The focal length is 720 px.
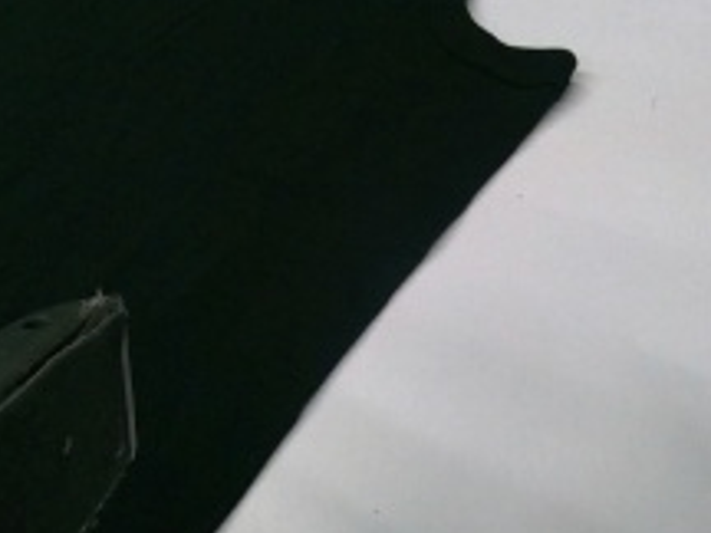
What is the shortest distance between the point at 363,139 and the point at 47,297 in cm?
11.7

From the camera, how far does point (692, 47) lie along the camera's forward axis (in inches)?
9.85

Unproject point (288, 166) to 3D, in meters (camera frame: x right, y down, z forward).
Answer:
(-0.023, -0.035, 0.254)

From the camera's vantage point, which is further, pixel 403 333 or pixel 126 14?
pixel 126 14

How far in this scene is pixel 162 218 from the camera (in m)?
0.249

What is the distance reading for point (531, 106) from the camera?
245 millimetres

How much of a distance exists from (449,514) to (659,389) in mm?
58

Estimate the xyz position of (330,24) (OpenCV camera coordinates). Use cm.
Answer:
(-1.0, -10.6, 31.4)

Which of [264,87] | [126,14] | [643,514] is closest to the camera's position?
[643,514]

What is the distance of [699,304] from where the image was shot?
0.178 meters

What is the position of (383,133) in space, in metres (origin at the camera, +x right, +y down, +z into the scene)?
(0.010, -0.047, 0.254)

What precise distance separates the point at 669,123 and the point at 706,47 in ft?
0.151

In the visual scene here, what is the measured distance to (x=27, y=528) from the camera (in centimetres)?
6.9

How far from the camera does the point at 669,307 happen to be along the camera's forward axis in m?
0.180

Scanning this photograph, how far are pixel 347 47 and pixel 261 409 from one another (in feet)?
0.563

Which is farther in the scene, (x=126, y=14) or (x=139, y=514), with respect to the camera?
(x=126, y=14)

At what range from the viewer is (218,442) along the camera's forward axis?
18.3 centimetres

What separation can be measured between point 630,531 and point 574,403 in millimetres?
33

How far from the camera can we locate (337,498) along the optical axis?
16.8 centimetres

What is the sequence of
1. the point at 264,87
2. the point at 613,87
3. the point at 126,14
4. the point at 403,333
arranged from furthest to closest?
1. the point at 126,14
2. the point at 264,87
3. the point at 613,87
4. the point at 403,333

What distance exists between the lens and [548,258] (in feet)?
0.658

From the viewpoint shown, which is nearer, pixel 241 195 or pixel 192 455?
pixel 192 455

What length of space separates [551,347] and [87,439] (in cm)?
12.9
